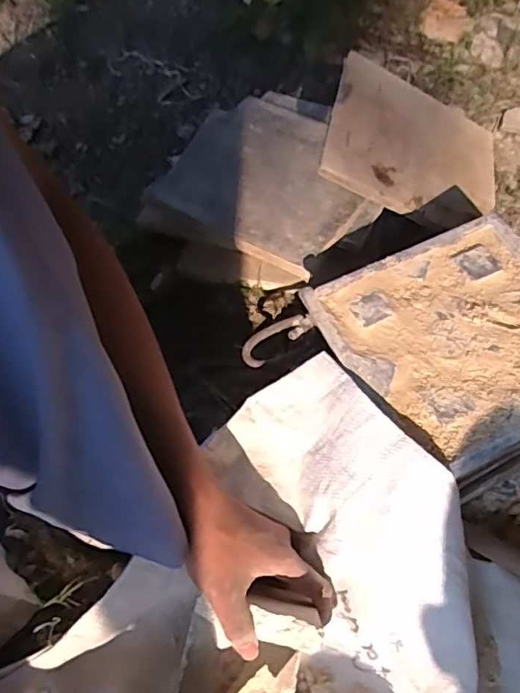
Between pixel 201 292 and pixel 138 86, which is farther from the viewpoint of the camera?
pixel 138 86

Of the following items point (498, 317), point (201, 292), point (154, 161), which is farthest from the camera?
point (154, 161)

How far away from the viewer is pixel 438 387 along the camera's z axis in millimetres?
446

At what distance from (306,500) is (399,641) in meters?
0.140

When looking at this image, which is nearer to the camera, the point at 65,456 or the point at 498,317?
the point at 65,456

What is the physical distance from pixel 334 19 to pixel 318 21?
0.103 feet

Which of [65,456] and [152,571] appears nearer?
[65,456]

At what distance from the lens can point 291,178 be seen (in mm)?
721

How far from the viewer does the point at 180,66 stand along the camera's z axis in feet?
3.172

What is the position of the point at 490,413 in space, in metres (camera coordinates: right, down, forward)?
(0.198, 0.058, 0.425)

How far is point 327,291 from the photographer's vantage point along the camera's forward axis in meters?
0.525

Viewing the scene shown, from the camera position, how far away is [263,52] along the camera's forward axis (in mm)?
953

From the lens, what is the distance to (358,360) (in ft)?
1.561

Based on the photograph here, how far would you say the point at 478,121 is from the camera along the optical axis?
84.2 cm

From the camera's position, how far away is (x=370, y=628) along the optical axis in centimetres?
41.8

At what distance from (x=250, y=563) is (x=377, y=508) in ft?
0.356

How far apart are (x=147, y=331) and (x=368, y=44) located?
2.548ft

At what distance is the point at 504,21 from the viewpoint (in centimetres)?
93.7

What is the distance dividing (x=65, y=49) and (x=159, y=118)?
0.234 meters

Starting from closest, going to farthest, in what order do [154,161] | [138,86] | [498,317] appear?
1. [498,317]
2. [154,161]
3. [138,86]

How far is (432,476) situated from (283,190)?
445mm

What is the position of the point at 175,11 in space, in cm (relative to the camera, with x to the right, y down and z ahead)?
(-13.5, -58.2, 103.1)

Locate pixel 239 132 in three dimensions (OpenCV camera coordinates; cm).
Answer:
(-2.0, -29.3, 78.6)
